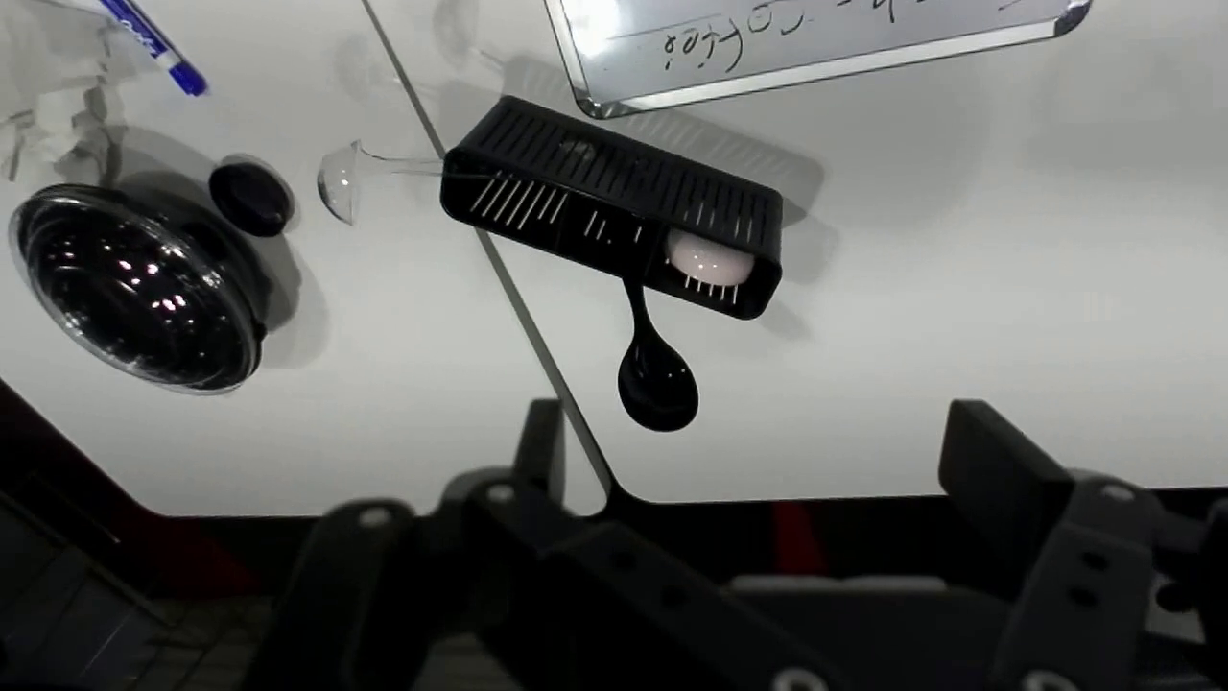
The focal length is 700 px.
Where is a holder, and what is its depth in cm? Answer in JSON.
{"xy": [614, 182], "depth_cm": 52.5}
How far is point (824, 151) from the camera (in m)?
0.558
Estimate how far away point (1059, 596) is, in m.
0.085
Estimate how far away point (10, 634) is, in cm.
245.3
